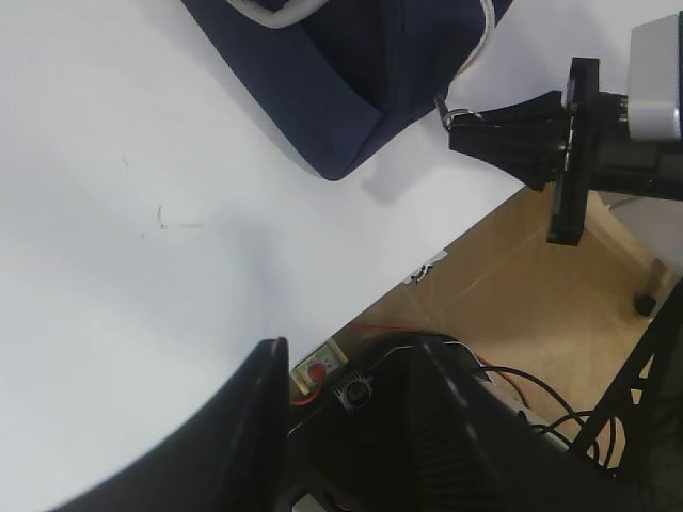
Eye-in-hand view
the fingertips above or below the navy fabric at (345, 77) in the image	below
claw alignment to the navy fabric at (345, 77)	left 0.00 meters and up 0.05 meters
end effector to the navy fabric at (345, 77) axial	0.25 meters
